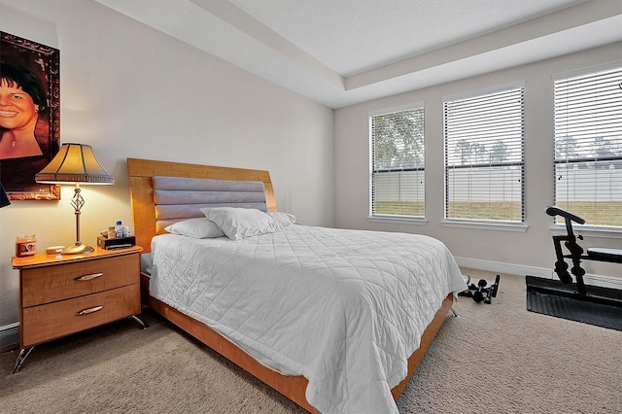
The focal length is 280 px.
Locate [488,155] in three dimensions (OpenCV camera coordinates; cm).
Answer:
(240, -70, 376)

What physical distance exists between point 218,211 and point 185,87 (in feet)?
4.83

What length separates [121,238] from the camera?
2152 mm

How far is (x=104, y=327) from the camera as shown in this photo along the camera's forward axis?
7.30ft

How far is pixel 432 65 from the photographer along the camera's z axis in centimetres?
345

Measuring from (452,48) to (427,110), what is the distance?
95 cm

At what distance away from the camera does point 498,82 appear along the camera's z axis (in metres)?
3.59

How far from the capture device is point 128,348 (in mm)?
1915

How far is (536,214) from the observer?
3.40 meters

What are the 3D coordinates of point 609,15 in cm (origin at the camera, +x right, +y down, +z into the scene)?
(270, -174, 251)

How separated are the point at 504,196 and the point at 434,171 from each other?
94cm

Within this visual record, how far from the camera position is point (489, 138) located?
3.74 meters

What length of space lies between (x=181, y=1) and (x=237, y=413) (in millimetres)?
2944

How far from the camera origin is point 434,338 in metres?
2.02

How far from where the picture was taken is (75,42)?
2.23 meters

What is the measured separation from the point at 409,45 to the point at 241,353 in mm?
3623

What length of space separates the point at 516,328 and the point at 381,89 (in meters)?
3.45

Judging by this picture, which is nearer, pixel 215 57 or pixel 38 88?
pixel 38 88

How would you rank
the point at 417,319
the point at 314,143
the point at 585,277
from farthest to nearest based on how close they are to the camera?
the point at 314,143, the point at 585,277, the point at 417,319

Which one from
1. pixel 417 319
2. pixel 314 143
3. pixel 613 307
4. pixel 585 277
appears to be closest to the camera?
pixel 417 319

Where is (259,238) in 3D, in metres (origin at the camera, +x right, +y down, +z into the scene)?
(-0.44, 0.27, 2.34)

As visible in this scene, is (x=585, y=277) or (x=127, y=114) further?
(x=585, y=277)

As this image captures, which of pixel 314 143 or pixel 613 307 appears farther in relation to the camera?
pixel 314 143
